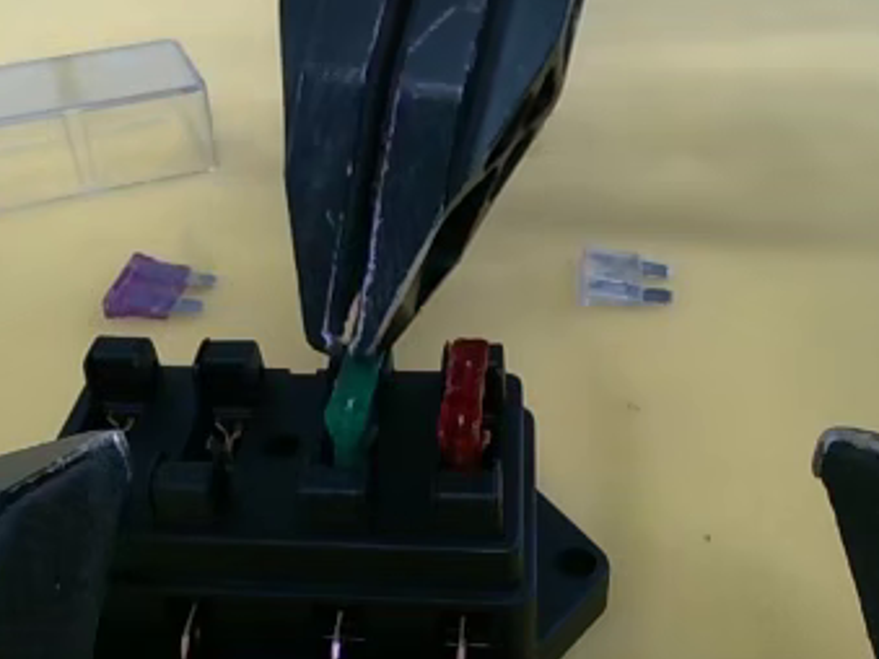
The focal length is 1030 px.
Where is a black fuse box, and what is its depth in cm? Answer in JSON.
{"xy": [387, 603], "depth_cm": 11.8}
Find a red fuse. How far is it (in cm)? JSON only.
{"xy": [462, 439], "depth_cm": 12.0}
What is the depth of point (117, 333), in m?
0.203
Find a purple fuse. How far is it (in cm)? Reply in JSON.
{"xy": [151, 286], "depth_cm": 21.1}
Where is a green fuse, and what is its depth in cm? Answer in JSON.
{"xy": [346, 416], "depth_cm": 12.3}
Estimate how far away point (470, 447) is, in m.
0.120
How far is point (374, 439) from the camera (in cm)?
12.6
